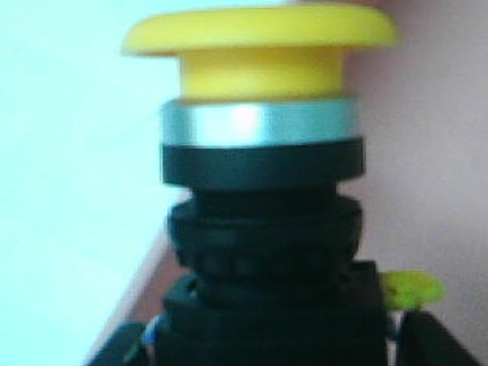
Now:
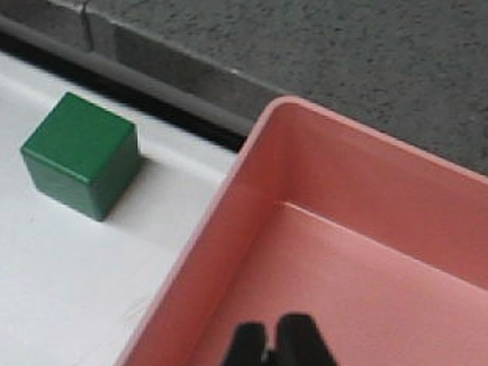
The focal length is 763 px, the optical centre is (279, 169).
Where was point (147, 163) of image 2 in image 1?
out of view
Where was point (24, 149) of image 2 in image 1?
out of view
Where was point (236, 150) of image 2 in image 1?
out of view
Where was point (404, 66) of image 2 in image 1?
out of view
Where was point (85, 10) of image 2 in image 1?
out of view
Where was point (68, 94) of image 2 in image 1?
out of view
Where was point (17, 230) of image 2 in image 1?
out of view
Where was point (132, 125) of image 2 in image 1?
out of view
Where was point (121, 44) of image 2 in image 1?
out of view
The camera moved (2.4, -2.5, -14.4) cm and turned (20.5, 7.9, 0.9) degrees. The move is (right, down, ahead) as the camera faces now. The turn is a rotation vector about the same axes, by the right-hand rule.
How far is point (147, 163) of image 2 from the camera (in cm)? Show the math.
Same point in image 1: out of view, so can't triangulate
Depth by eye ≈ 48.6 cm
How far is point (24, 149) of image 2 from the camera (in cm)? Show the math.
Same point in image 1: out of view, so can't triangulate
Depth by eye ≈ 42.9 cm
